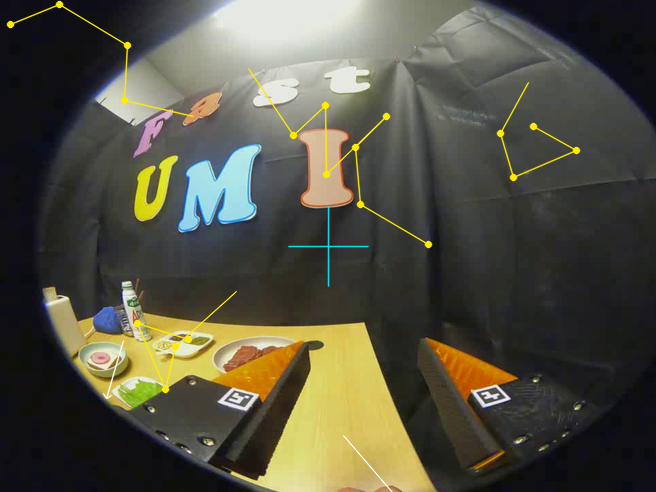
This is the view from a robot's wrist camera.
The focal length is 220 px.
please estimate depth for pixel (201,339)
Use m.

0.497

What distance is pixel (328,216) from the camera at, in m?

0.658

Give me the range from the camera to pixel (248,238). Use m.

0.663

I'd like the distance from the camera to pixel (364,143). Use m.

0.659

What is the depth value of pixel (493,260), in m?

0.466

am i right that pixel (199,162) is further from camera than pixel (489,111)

yes

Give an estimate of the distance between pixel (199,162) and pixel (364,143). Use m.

0.613

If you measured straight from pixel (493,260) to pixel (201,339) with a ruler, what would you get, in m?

0.825

